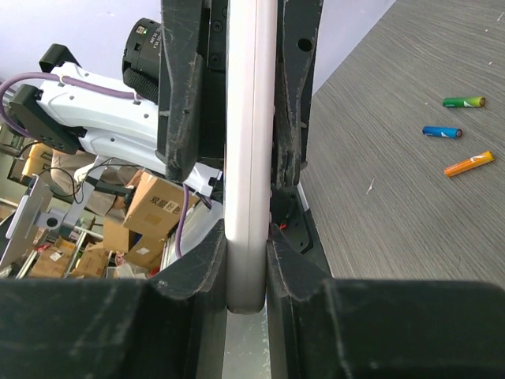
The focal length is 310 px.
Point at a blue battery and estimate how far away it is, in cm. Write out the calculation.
Pixel: (430, 130)
Edges: (422, 130), (461, 133)
Span in the image = sqrt((461 - 422)^2 + (133 - 130)^2) = 39 px
Actual span ≈ 4.2 cm
Depth = focal length * actual span / span in the image = 310 * 4.2 / 39 = 33.4 cm
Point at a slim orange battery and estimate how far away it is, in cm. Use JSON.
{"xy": [486, 157], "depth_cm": 28.9}
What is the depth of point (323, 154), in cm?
52.6
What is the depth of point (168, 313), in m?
0.044
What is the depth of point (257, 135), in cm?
10.9
